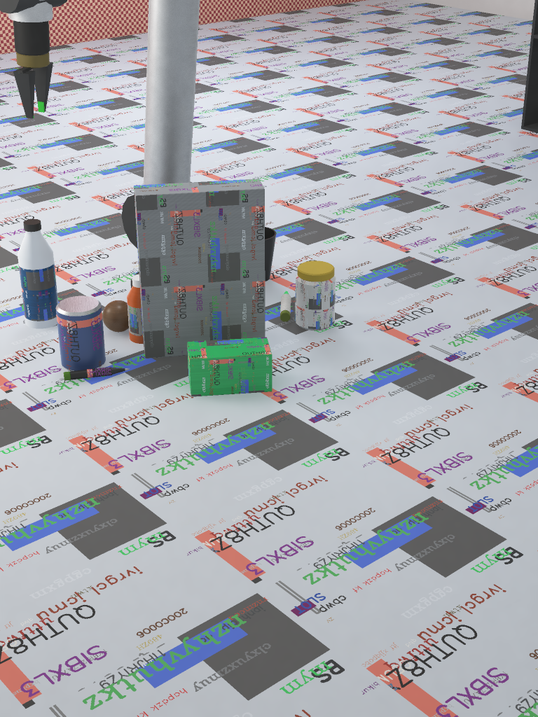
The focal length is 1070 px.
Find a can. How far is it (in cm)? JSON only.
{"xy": [80, 333], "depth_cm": 174.2}
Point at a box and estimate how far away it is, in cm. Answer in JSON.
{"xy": [229, 366], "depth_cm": 168.9}
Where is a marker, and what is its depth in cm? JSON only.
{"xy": [92, 372], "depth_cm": 175.5}
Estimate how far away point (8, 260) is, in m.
2.218
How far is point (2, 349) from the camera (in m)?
1.857
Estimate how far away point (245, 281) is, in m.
1.789
